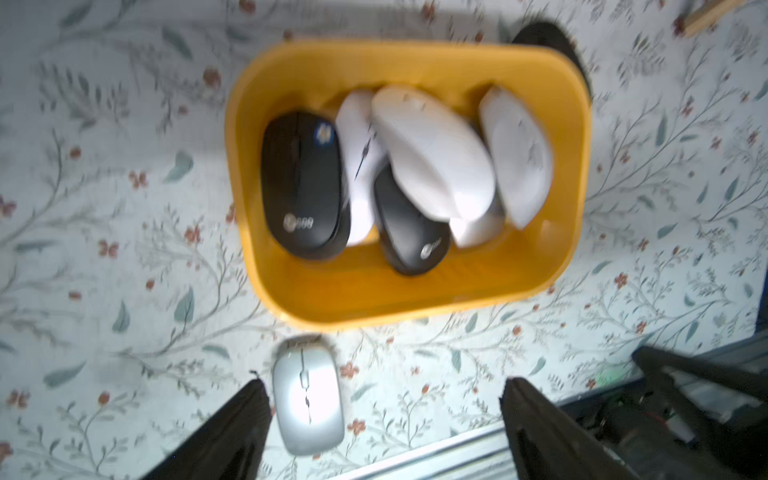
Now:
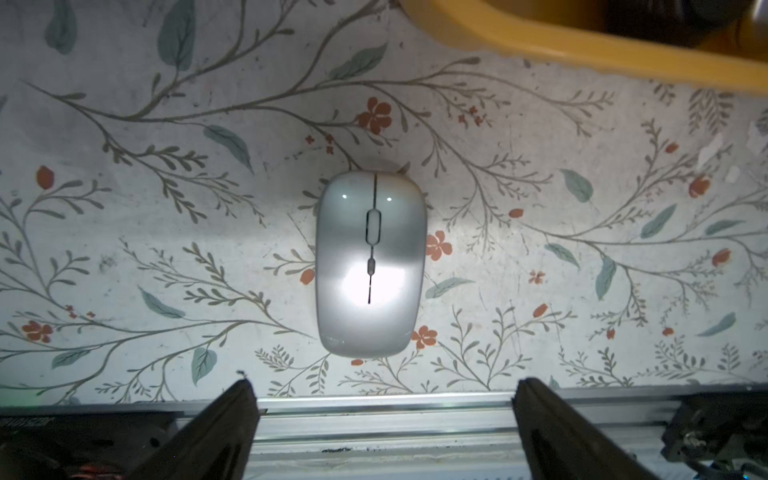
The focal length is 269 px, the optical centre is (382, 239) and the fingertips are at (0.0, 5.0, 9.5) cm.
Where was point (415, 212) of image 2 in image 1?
[328, 364]
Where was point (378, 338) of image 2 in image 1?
[324, 437]
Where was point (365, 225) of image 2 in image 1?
[299, 378]
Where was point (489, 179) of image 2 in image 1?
[369, 328]
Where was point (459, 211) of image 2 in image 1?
[357, 348]
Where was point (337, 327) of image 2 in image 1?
[296, 438]
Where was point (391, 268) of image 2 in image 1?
[320, 398]
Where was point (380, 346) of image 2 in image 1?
[327, 442]
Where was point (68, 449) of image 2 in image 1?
out of view
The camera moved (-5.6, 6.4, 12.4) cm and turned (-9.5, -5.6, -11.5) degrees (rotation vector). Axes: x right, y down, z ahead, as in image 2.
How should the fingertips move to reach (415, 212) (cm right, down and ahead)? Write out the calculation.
In image 1: (328, 364)
Lens distortion: small, but non-square pixels can throw off triangulation
Depth ≈ 13.0 cm
Right of the camera = (x − centre x) × depth ÷ focal length = (415 − 382) × 13.0 ÷ 269 = 1.6 cm
Down from the camera = (y − centre y) × depth ÷ focal length = (212 − 239) × 13.0 ÷ 269 = -1.3 cm
Offset = (right, down, depth) − fingertips = (1.6, -1.3, 13.0) − (0.0, 5.0, 9.5) = (1.6, -6.3, 3.5) cm
Between the fingers? no
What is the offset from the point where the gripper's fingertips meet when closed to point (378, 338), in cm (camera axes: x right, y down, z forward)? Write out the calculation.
In image 1: (324, 437)
Lens distortion: small
Corrected for the turn = (324, 437) rotated by (9.5, 5.6, 11.5) degrees = (325, 361)
Parallax in x = 325 − 378 = -53 px
Pixels from centre = 325 − 382 = -57 px
Depth = (focal length × move right − pixels from centre × move ahead) ÷ parallax = (269 × (-5.6) − (-57) × 12.4) ÷ (-53) = (-1506.4 − (-706.8)) ÷ (-53) = -799.6 ÷ (-53) = 15.1 cm
Right of the camera ≈ -0.2 cm
Down from the camera ≈ 5.2 cm
Offset = (right, down, depth) − fingertips = (-0.2, 5.2, 15.1) − (0.0, 5.0, 9.5) = (-0.2, 0.2, 5.6) cm
Between the fingers? no
